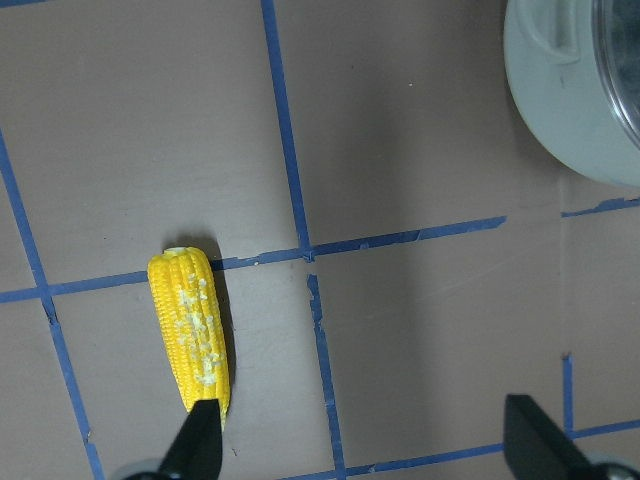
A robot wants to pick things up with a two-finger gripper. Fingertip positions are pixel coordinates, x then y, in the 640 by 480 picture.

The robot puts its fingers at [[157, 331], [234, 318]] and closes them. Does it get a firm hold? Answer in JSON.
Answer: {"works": true}

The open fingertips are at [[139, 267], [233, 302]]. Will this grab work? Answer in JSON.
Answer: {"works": true}

